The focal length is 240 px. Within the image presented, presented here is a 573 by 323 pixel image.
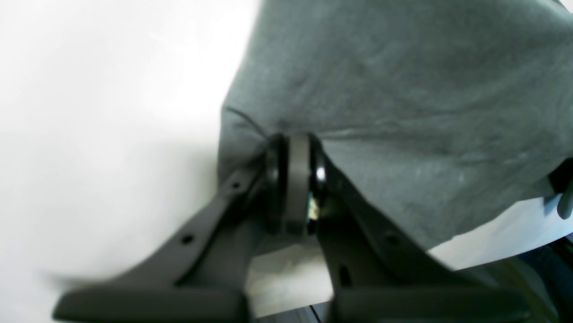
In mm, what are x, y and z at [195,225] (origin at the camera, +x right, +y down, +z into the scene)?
(-27, 17, 69)

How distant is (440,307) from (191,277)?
0.05 meters

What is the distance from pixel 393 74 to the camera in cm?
12.7

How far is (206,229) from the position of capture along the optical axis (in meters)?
0.07

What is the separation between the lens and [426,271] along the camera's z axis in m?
0.06

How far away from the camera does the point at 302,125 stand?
127 mm

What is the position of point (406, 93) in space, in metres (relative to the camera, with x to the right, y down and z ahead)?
(0.064, -0.039, 0.134)

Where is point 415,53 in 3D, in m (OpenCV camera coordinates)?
(0.063, -0.056, 0.123)

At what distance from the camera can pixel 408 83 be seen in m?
0.13

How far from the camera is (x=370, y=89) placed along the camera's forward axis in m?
0.13

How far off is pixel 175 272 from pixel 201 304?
0.059 feet

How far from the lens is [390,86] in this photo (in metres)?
0.13

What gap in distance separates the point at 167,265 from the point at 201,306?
0.071 feet

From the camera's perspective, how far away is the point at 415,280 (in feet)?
0.17

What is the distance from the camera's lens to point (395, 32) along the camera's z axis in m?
0.11
